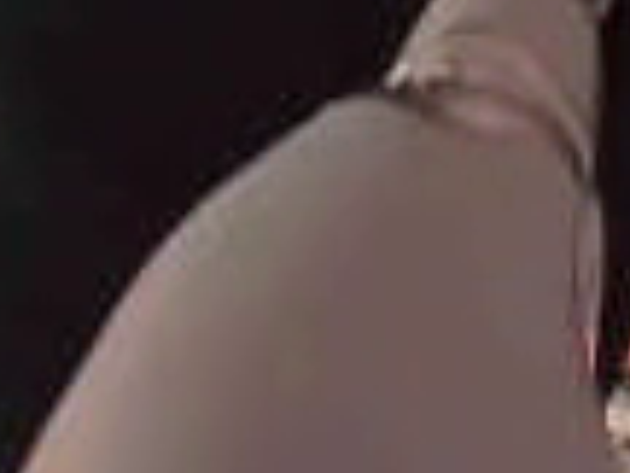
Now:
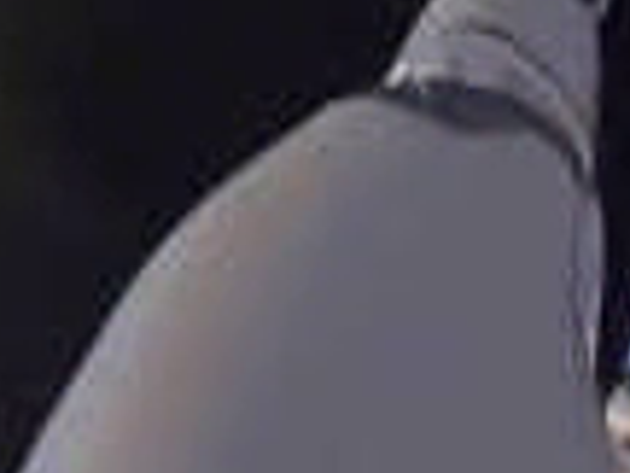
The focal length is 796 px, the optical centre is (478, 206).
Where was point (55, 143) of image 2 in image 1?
[36, 120]
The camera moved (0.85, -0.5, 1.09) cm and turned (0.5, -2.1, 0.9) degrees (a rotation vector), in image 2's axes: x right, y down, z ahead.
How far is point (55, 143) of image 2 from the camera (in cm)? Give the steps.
Same point in image 1: (36, 120)
Lens distortion: too large to triangulate
Depth by eye ≈ 84.1 cm
